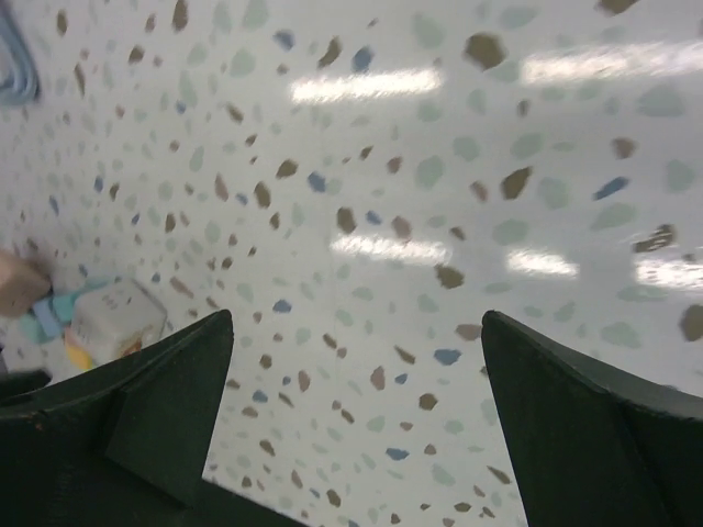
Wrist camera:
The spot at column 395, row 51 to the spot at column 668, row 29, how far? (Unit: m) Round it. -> 0.13
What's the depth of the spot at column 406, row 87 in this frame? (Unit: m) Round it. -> 0.25
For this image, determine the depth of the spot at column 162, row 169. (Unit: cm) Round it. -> 36
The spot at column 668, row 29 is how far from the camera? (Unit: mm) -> 186
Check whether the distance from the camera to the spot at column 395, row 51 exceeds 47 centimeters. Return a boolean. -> False
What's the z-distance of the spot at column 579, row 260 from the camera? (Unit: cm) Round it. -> 23
